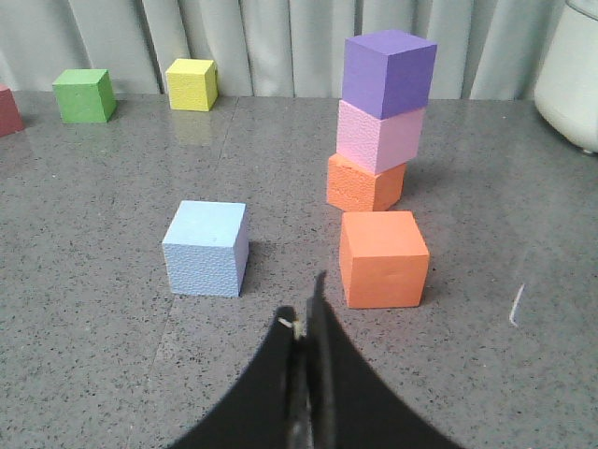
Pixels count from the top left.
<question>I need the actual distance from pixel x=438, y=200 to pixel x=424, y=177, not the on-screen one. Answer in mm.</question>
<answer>My estimate is 49mm.</answer>
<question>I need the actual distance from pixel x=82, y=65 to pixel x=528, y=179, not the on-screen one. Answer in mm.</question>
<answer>My estimate is 685mm.</answer>
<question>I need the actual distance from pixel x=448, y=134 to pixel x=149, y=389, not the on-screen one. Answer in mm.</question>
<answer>My estimate is 521mm.</answer>
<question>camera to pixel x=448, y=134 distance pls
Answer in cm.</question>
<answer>It's 66.4cm away.</answer>
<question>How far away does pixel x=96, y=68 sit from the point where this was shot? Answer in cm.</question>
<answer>Estimated at 74.4cm.</answer>
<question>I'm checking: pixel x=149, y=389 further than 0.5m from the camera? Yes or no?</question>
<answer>No</answer>
